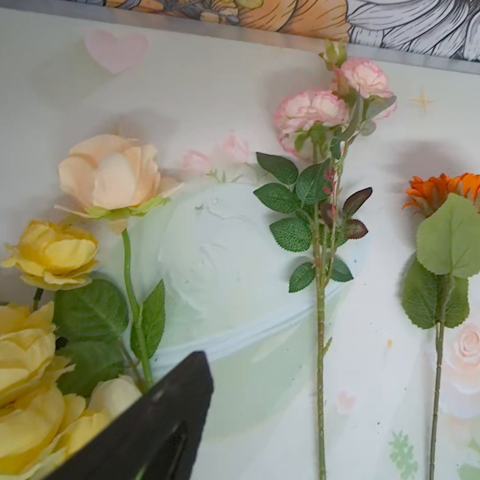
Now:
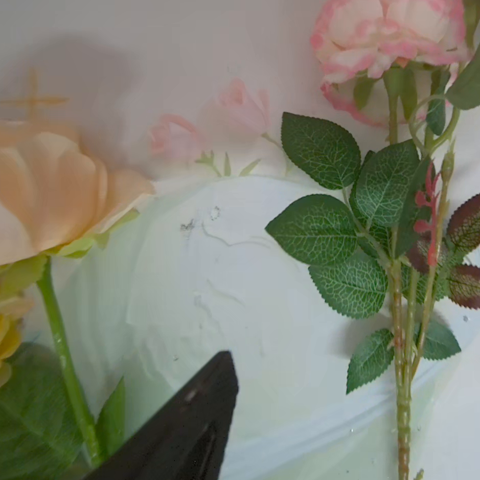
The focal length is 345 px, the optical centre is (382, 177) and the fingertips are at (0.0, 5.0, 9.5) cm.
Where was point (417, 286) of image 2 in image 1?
[327, 236]
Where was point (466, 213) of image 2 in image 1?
[352, 199]
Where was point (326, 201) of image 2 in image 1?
[281, 187]
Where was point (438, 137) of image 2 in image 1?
[337, 160]
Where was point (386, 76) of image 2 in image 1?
[311, 132]
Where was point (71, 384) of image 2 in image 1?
[125, 290]
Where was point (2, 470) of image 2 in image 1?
[83, 330]
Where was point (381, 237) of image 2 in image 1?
[309, 211]
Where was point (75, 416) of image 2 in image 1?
[126, 307]
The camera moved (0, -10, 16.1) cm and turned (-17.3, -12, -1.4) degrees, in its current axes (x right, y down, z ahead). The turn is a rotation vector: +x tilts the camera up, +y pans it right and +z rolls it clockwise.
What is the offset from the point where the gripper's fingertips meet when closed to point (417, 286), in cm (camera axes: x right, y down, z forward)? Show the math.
Same point in image 1: (327, 236)
Lens distortion: small
Corrected for the turn = (327, 236) rotated by (17.3, 12, 1.4) degrees = (400, 130)
Shift in y = 130 − 286 = -156 px
Pixels from centre = 130 − 177 = -47 px
Depth = (focal length × move down − pixels from centre × move ahead) ÷ shift = (345 × (-10) − (-47) × 16.1) ÷ (-156) = (-3450 − (-756.7)) ÷ (-156) = -2693.3 ÷ (-156) = 17.3 cm
Right of the camera ≈ 1.8 cm
Down from the camera ≈ 5.1 cm
From the fingertips = (right, down, depth) − fingertips = (1.8, 5.1, 17.3) − (0.0, 5.0, 9.5) = (1.8, 0.1, 7.8) cm
Between the fingers? no
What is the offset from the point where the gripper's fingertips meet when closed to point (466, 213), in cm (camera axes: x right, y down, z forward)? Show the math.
Same point in image 1: (352, 199)
Lens distortion: small
Corrected for the turn = (352, 199) rotated by (17.3, 12, 1.4) degrees = (426, 93)
Shift in y = 93 − 213 = -120 px
Pixels from centre = 93 − 177 = -84 px
Depth = (focal length × move down − pixels from centre × move ahead) ÷ shift = (345 × (-10) − (-84) × 16.1) ÷ (-120) = (-3450 − (-1352.4)) ÷ (-120) = -2097.6 ÷ (-120) = 17.5 cm
Right of the camera = (x − centre x) × depth ÷ focal length = (466 − 382) × 17.5 ÷ 345 = 4.3 cm
Down from the camera = (y − centre y) × depth ÷ focal length = (213 − 177) × 17.5 ÷ 345 = 1.8 cm
From the fingertips = (right, down, depth) − fingertips = (4.3, 1.8, 17.5) − (0.0, 5.0, 9.5) = (4.3, -3.2, 8.0) cm
Between the fingers? no
